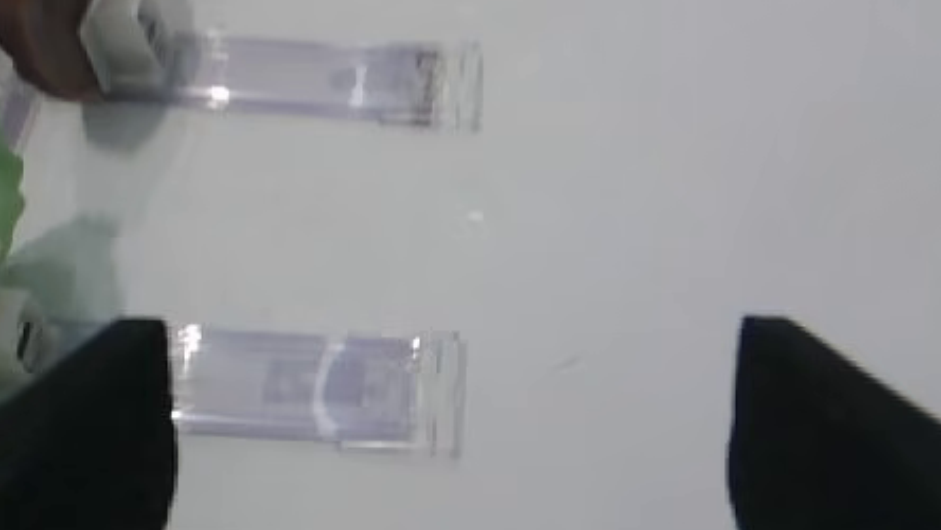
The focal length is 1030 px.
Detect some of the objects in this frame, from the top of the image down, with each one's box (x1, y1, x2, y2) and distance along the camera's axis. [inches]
clear plastic strip: [108, 32, 483, 131]; 15.7 in
clear plastic strip: [51, 322, 466, 458]; 12.9 in

